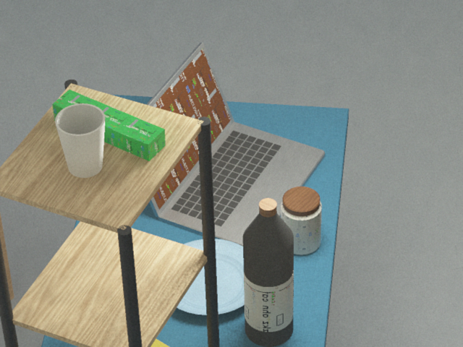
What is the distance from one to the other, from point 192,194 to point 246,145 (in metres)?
0.179

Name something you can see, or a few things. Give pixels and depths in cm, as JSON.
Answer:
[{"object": "cup", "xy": [82, 138], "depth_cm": 227.2}, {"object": "box", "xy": [121, 127], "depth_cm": 236.7}]

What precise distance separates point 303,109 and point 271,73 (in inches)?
59.86

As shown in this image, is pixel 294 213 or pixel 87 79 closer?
pixel 294 213

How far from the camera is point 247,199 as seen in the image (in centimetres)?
312.5

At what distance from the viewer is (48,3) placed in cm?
514.8

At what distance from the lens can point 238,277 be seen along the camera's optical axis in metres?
2.978

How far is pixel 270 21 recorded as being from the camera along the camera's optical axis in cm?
505.2

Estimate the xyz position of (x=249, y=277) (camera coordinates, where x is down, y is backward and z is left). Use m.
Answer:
(0.180, -2.755, -0.031)

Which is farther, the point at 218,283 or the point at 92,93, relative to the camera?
the point at 218,283

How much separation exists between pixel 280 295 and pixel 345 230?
1584 mm

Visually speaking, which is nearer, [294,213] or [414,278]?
[294,213]

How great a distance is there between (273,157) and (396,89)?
163.7cm

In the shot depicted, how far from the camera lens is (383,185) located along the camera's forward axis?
4468 millimetres

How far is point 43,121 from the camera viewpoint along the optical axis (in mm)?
2435

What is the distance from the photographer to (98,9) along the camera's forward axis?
16.792ft

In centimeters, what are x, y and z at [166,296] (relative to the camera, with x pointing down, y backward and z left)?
(19.8, -254.5, 10.4)

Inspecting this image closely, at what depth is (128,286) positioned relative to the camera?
91.16 inches
